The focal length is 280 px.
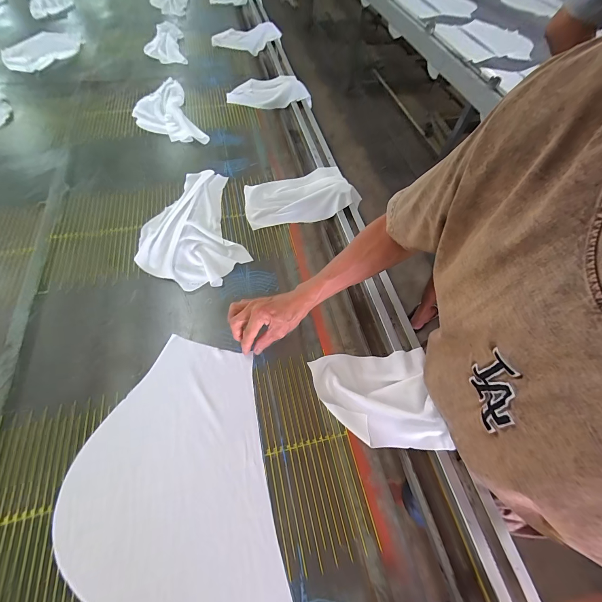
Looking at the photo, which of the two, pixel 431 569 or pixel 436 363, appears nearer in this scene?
pixel 436 363

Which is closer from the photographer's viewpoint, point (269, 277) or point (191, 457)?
point (191, 457)

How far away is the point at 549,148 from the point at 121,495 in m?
0.581

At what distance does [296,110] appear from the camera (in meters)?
0.886

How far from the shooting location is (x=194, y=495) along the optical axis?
0.388 metres

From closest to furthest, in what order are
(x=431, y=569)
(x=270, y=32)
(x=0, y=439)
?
(x=0, y=439) → (x=431, y=569) → (x=270, y=32)

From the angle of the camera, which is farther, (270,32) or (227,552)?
(270,32)

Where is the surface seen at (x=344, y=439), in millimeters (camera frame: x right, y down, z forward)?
(66, 212, 432)

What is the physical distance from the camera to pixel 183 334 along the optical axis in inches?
19.86

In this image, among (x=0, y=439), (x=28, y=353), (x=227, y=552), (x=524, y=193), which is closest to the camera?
(x=524, y=193)

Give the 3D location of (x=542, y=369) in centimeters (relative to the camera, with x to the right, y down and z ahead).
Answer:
(18.2, 5.1, 21.4)

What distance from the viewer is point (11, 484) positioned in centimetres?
38.3

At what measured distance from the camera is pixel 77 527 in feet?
1.183

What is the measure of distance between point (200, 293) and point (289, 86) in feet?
2.594

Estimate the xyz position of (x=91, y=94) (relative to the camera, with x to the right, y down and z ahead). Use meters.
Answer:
(-0.609, -0.601, 0.823)

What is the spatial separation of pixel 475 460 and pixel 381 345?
23.0 centimetres

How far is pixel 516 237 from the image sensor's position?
211 millimetres

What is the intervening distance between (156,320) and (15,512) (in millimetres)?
300

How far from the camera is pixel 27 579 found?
13.33 inches

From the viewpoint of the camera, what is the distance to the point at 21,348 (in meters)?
0.481

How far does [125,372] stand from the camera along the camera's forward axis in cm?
46.6

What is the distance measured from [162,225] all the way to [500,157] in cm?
59.9

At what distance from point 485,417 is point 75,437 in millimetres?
537
